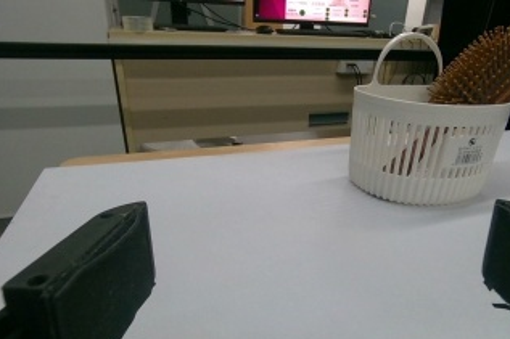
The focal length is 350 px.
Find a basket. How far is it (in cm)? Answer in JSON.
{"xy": [423, 148], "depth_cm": 31.9}
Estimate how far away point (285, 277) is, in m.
0.245
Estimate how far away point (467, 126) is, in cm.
30.8
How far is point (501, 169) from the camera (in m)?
0.454
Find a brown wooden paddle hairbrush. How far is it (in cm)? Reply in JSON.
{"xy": [491, 69], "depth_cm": 35.6}
